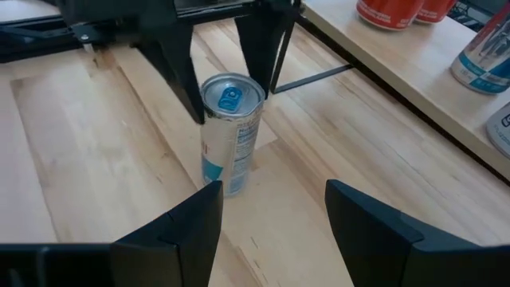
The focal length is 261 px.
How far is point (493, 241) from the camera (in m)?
0.320
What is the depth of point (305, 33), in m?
0.556
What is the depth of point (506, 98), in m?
0.248
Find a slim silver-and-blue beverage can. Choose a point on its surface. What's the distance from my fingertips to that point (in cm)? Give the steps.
Where the fingertips would meet: pixel (278, 189), depth ~ 10.9 cm
Slim silver-and-blue beverage can: pixel (231, 131), depth ~ 20.5 cm
Ahead = object depth - fingertip depth = 20.5 - 10.9 = 9.6 cm
Right of the fingertips ~ -2.7 cm
Down from the fingertips ~ -3.0 cm
Straight-line distance = sqrt(ahead**2 + right**2 + down**2) = sqrt(9.6**2 + (-2.7)**2 + (-3.0)**2) = 10.4 cm
